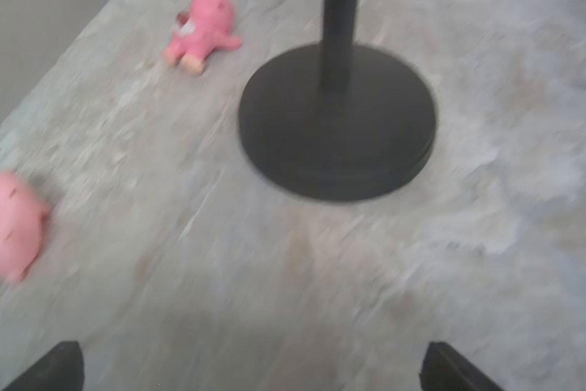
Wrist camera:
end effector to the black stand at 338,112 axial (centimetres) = 12.3
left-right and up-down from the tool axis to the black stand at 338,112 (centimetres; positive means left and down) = (-4.7, -1.6)
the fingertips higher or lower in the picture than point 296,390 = higher
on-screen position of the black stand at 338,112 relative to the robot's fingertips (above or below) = above
